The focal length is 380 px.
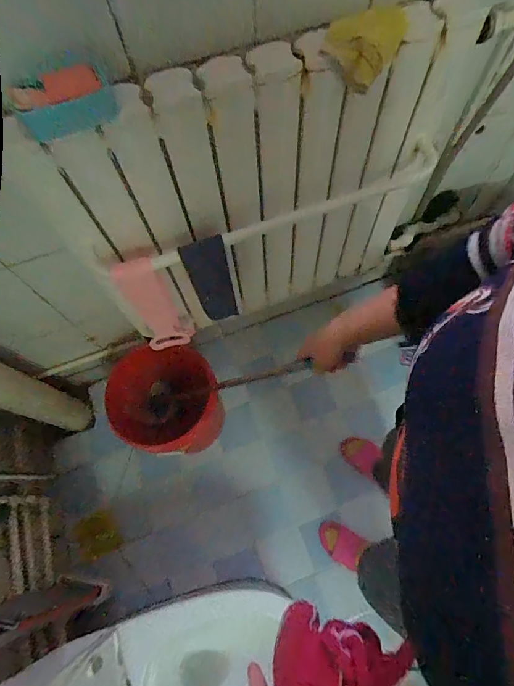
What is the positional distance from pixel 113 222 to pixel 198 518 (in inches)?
42.74

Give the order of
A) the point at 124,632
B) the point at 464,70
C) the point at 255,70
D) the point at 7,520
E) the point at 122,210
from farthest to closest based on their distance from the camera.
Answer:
the point at 7,520 > the point at 124,632 > the point at 464,70 > the point at 122,210 > the point at 255,70

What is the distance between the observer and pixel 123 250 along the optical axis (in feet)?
2.54

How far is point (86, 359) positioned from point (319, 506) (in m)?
0.96

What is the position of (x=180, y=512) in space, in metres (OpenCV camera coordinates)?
(-0.278, 0.618, 1.362)

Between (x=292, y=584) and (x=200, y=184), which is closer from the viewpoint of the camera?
(x=200, y=184)

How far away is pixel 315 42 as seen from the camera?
0.58 meters

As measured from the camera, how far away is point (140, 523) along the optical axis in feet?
4.28

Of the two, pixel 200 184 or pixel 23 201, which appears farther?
pixel 23 201

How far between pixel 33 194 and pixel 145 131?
32.8 cm

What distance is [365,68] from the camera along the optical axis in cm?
62.9

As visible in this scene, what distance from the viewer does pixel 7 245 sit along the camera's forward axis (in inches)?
33.45

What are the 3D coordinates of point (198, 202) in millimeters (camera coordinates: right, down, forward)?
(-109, -265, 716)

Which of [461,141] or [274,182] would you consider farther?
[461,141]

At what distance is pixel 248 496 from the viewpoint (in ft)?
4.54

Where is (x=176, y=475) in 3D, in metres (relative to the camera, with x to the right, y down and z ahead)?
(-0.307, 0.504, 1.424)

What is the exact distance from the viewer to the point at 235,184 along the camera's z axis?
709 millimetres

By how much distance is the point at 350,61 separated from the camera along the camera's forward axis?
1.997 ft

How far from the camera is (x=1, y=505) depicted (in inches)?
41.09

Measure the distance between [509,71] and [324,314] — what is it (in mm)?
938

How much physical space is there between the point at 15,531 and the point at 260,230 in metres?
1.04

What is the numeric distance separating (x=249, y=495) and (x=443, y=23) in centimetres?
137.7

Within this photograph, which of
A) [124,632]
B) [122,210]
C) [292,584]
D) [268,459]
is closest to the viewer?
[122,210]
